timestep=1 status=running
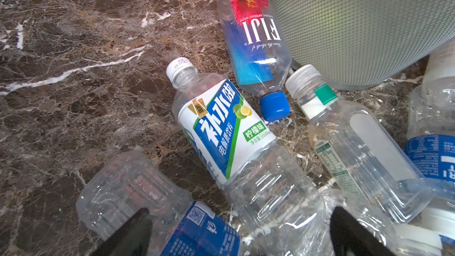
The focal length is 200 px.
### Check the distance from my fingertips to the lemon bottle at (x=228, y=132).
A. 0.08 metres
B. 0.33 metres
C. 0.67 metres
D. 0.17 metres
A. 0.08 metres

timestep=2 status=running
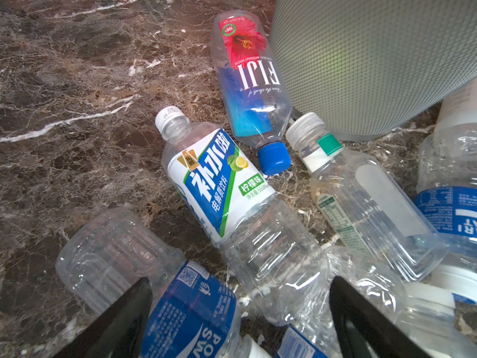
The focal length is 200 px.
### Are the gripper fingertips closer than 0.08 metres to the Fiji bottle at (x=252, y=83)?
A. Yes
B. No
B. No

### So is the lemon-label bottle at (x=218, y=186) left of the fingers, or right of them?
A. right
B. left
B. left

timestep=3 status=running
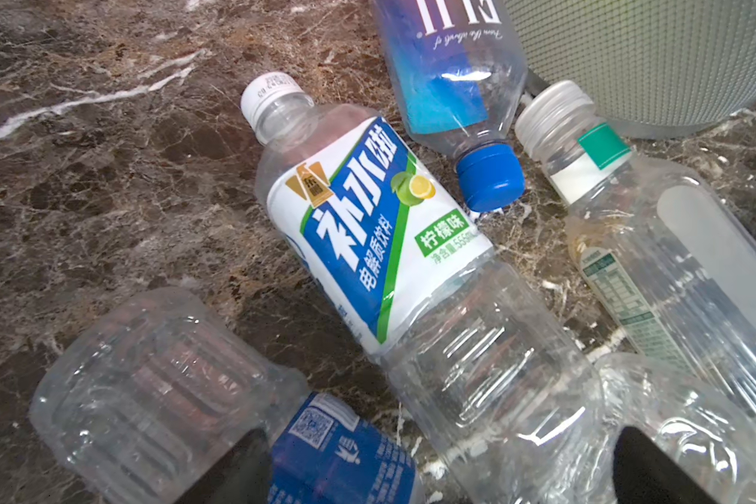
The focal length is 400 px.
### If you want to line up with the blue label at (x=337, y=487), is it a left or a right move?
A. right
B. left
B. left

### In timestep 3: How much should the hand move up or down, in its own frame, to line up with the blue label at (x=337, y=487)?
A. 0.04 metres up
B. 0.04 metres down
B. 0.04 metres down

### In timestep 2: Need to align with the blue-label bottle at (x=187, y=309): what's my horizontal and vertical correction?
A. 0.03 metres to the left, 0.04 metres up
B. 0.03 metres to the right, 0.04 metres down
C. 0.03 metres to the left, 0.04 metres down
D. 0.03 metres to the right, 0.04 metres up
C. 0.03 metres to the left, 0.04 metres down

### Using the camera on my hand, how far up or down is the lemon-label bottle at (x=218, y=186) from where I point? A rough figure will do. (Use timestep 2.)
0.01 metres up

